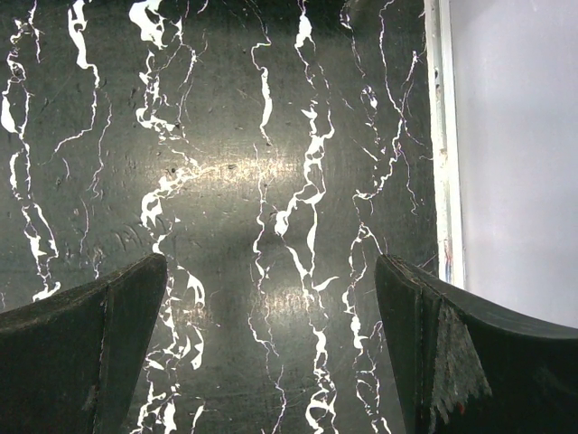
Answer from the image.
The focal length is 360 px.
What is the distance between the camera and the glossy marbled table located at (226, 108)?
approximately 11.4 in
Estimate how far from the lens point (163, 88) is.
approximately 11.1 in
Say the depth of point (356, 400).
approximately 12.4 in
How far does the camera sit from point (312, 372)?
approximately 12.1 in
